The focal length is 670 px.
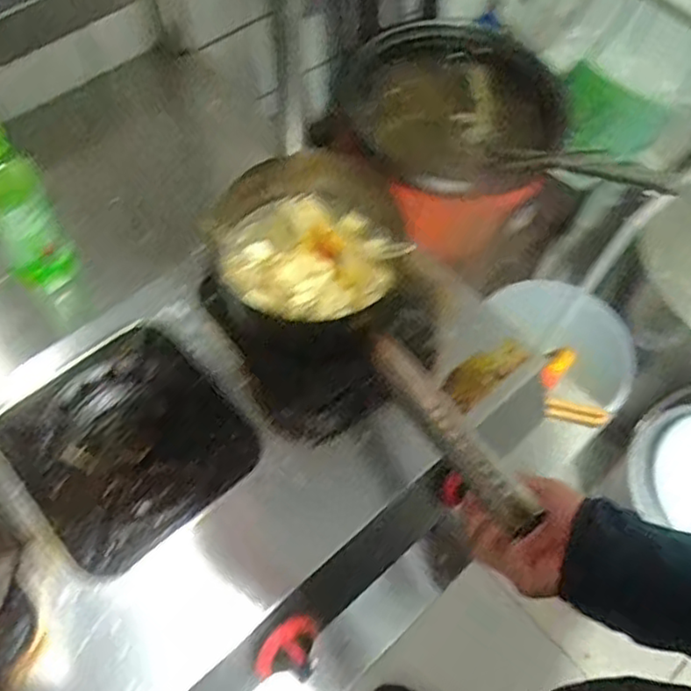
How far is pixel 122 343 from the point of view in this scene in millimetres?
609

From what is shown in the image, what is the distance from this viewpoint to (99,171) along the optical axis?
101.2 cm

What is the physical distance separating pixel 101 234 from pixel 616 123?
1.011 metres

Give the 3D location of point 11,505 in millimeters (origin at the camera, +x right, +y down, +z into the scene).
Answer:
(-268, 128, 539)

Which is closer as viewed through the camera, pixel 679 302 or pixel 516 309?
pixel 679 302

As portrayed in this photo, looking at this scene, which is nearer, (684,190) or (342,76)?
(342,76)

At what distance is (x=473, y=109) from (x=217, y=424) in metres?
0.711

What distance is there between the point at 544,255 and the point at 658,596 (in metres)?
1.231

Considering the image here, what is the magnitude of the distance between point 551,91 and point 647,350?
53.3 centimetres

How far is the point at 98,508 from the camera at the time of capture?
54.6 centimetres

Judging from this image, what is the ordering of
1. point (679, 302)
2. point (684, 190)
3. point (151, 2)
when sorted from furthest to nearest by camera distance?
point (684, 190) → point (679, 302) → point (151, 2)

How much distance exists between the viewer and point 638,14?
4.182ft

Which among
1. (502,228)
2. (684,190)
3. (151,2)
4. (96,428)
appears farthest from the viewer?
(684,190)

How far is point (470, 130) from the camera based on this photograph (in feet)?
3.168

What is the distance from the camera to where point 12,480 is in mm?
547

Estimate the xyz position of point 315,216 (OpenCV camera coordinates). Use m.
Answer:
(-0.028, -0.121, 0.626)

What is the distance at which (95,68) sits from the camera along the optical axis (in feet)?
2.931

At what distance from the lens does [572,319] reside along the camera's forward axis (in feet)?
4.181

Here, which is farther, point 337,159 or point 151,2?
point 337,159

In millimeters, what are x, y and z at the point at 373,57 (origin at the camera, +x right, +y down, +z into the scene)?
(43, -440, 1024)

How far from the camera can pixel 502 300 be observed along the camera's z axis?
4.242 ft

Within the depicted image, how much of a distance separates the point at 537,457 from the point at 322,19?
2.753 feet

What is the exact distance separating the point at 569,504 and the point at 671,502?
851 millimetres
